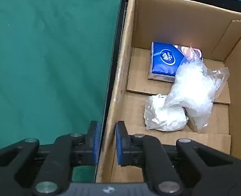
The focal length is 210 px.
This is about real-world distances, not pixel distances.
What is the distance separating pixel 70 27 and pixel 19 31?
94mm

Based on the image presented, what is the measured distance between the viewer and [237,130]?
231 mm

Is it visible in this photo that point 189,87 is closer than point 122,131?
No

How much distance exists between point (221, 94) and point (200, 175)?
224mm

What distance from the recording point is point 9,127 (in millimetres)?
260

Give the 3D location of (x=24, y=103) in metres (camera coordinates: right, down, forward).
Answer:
(-0.134, 0.010, 0.273)

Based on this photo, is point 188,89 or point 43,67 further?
point 43,67

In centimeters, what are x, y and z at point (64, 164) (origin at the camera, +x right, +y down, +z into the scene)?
(-2.1, 2.6, 7.4)

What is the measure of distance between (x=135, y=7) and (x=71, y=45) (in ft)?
0.42

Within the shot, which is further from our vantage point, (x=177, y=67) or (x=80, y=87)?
(x=80, y=87)

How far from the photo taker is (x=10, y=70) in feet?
0.96

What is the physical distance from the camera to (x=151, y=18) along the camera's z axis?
0.24 metres

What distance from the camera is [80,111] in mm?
269

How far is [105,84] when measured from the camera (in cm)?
28.5

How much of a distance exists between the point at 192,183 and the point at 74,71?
0.812 ft

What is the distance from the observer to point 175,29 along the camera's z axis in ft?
0.81

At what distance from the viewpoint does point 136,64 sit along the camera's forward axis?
280mm
